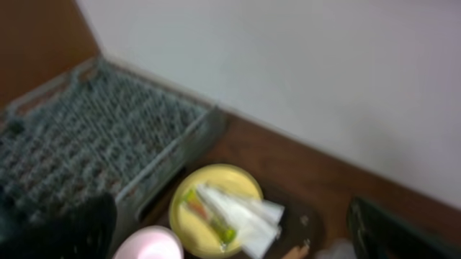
What three-part shift, in the hand's frame, reaches the white napkin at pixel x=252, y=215? Answer: Right 4.3cm / down 25.9cm / forward 25.9cm.
